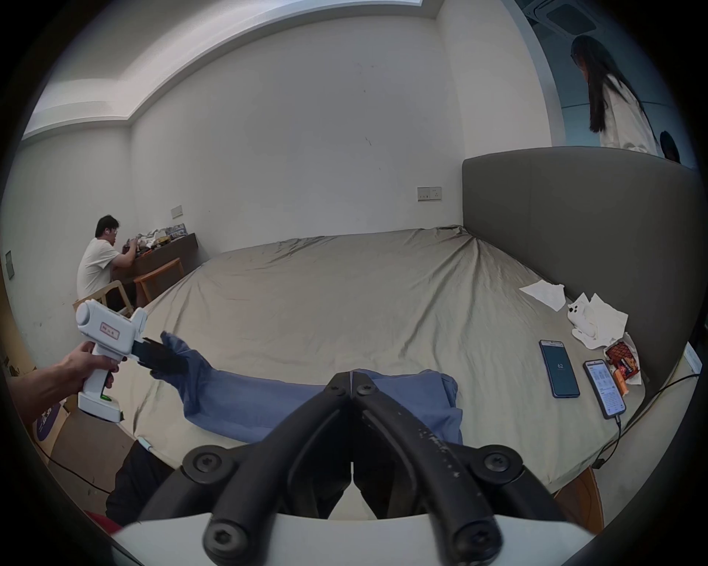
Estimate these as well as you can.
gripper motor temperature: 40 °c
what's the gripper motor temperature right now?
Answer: the gripper motor is at 40 °c.
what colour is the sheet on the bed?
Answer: the sheet is a greyish beige.
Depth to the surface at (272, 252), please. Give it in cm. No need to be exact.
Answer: 129 centimetres
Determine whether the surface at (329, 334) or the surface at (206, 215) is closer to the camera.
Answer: The surface at (329, 334)
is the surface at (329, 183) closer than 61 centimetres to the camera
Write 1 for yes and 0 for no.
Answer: 0
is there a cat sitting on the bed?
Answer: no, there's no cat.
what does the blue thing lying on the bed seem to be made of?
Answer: it seems to be made of soft fabric.
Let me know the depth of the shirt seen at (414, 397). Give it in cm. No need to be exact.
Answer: 29 centimetres
